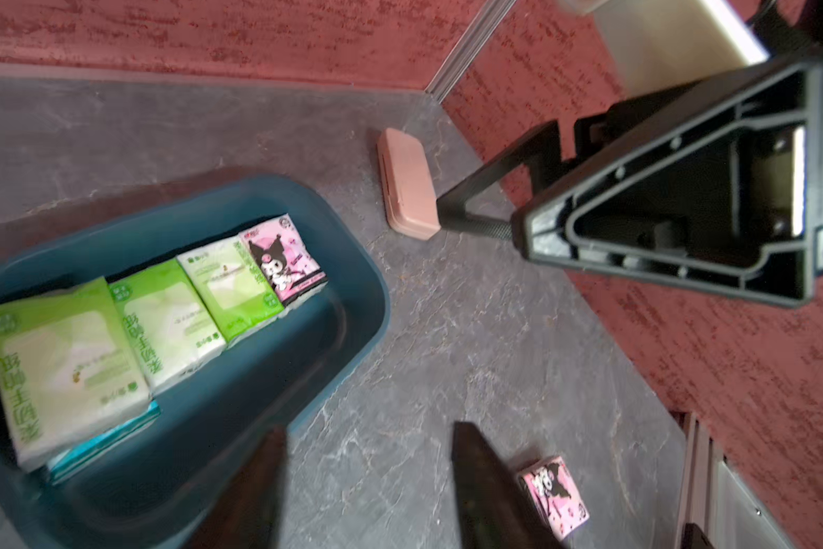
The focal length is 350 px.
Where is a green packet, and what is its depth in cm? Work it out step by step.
Location: (72, 384)
Edge pixels: (45, 295), (87, 439)
Apparent size = sqrt((87 - 45)**2 + (439 - 295)**2) = 150 px
Physical size ~ 7.2 cm
Depth = focal length * physical size / apparent size = 350 * 7.2 / 150 = 16.8 cm
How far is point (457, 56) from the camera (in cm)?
72.3
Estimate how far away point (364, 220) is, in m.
0.438
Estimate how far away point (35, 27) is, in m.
0.321
